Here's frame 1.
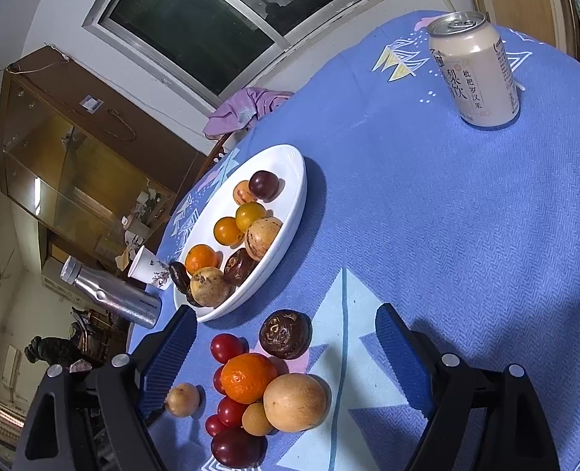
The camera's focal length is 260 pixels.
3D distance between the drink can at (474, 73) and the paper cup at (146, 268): 54.9 centimeters
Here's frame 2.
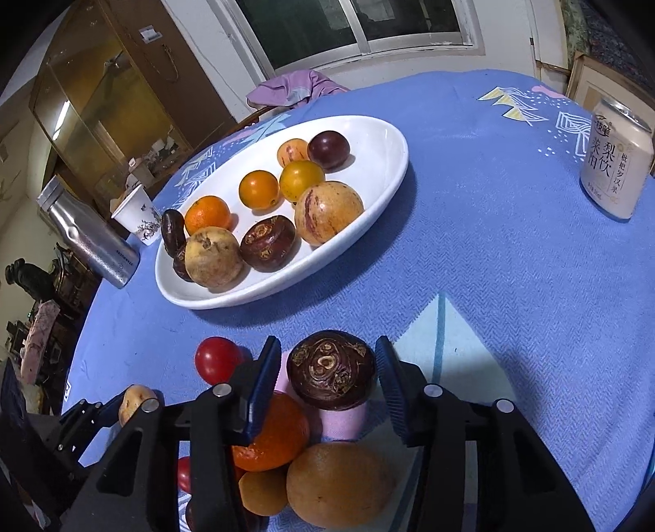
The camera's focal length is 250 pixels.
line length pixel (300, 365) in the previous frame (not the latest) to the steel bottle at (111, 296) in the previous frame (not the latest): 39.8 centimeters
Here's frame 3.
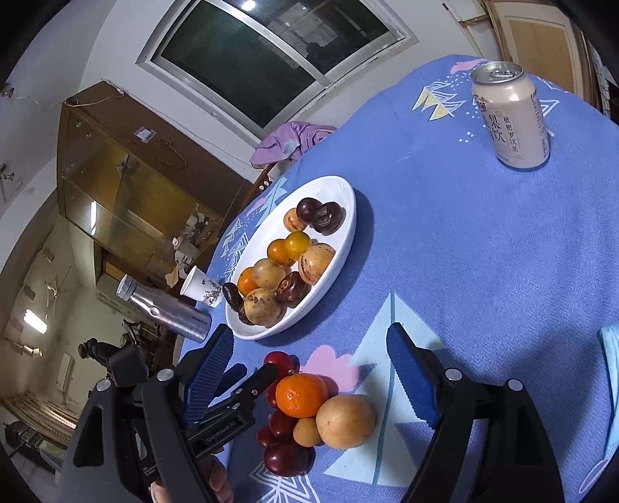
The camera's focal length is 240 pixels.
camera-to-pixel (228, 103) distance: 119.7 centimeters
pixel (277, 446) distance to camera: 15.6 centimeters
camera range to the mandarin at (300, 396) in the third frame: 16.6 centimeters
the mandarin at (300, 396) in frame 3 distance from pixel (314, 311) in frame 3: 10.6 centimeters
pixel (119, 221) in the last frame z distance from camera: 133.1 centimeters
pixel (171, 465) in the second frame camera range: 4.8 centimeters
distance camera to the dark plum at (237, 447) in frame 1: 14.4 centimeters
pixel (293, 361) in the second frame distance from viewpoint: 11.7 centimeters
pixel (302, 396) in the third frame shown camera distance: 16.5 centimeters
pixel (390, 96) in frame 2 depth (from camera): 31.6 centimeters
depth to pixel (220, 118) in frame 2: 106.6 centimeters
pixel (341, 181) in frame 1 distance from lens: 26.1 centimeters
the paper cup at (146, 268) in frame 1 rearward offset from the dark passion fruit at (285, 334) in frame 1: 25.8 centimeters
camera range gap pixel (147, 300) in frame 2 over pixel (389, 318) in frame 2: 10.7 centimeters
